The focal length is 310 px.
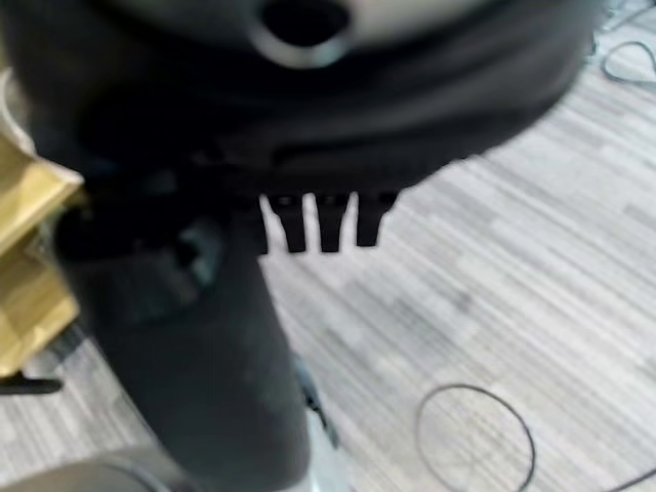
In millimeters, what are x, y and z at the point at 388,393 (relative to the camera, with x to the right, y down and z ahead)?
(103, 228, 512)

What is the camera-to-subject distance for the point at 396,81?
47mm

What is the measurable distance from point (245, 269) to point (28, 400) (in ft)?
2.62

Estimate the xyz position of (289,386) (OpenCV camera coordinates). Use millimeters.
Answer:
(-11, 40, 94)

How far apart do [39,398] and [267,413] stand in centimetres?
75.8

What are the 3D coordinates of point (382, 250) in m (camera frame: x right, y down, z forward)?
(0.109, -0.010, 0.603)

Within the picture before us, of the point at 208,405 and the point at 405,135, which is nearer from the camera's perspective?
the point at 405,135

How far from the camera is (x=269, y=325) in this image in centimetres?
8.4

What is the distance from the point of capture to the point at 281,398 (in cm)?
9.0

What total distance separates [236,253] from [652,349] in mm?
699

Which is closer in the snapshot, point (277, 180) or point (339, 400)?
point (277, 180)

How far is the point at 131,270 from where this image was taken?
2.25 inches

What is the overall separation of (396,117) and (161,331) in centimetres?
6.1

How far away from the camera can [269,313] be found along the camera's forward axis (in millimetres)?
85

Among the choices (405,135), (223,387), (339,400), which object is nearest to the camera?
(405,135)

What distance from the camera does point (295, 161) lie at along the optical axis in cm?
6.0

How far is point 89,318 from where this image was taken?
62 millimetres

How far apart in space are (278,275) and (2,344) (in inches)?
18.18

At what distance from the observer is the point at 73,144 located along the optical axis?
2.13 inches

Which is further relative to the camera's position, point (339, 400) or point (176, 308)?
point (339, 400)

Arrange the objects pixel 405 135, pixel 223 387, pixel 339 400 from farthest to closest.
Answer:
pixel 339 400 > pixel 223 387 > pixel 405 135

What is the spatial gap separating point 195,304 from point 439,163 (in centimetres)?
5.8

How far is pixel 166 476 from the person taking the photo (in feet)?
0.33
